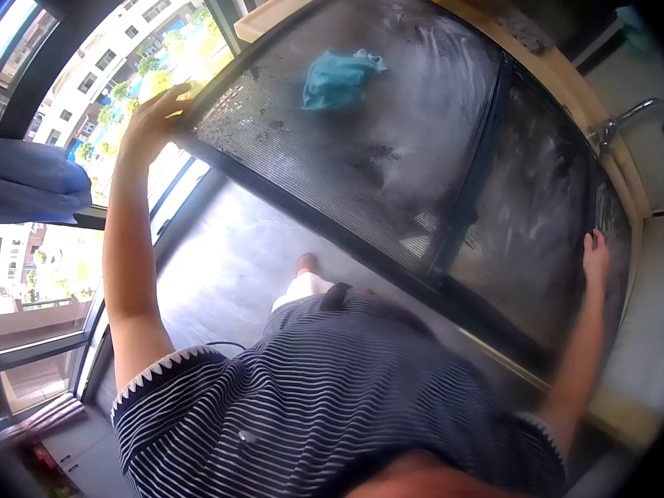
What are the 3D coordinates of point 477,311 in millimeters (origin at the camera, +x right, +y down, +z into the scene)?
(178, 77, 271)

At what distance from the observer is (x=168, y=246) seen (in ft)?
3.883

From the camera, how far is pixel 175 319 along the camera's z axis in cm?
124.2

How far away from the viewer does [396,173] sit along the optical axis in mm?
291

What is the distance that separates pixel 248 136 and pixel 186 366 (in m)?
0.252

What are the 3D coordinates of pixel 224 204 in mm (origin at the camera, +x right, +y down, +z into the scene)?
(-536, -220, 1184)

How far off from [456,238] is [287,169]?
21.6 centimetres

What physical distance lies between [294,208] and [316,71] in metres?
0.169

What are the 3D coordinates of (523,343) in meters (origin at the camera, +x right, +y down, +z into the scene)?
(0.268, 0.134, 0.265)

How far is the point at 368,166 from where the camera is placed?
0.939 feet

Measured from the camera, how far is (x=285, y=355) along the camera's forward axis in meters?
0.211

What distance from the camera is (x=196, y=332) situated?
1.199 m

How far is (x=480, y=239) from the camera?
0.295 meters

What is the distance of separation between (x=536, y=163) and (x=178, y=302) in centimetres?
163.5

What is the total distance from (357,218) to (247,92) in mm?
219

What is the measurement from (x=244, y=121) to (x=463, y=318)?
35.9 cm

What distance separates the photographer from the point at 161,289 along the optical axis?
125.0cm

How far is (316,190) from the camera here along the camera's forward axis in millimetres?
271
